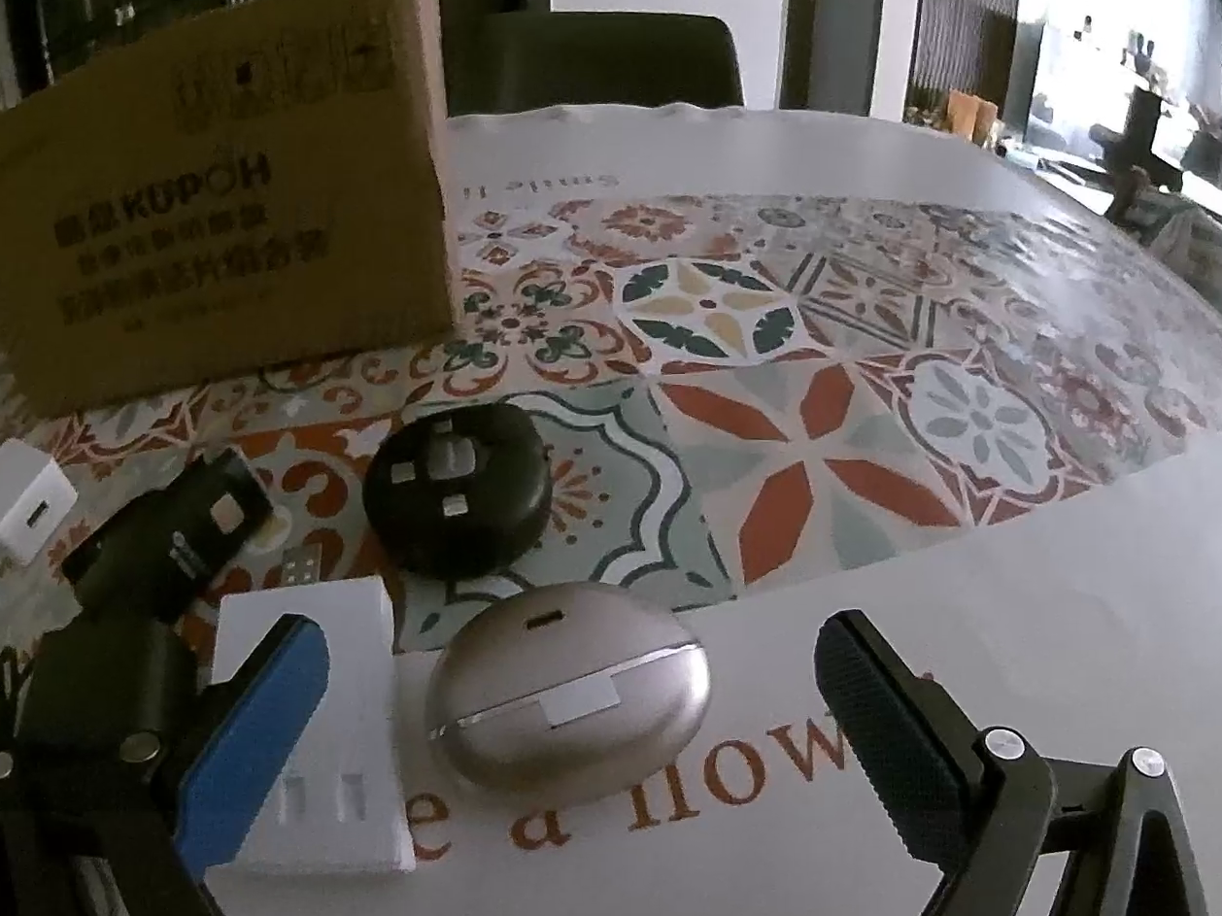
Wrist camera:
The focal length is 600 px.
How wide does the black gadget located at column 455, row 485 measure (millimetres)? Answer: Approx. 51 millimeters
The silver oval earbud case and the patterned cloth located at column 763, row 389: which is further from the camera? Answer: The patterned cloth
